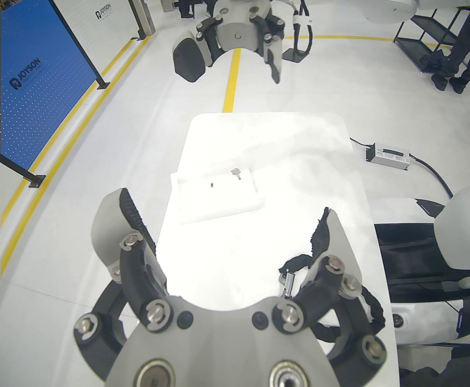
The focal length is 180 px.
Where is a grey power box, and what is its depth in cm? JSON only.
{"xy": [379, 153], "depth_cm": 121.5}
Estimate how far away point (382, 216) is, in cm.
72.0
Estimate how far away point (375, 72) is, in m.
1.78
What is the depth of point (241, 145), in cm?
64.1
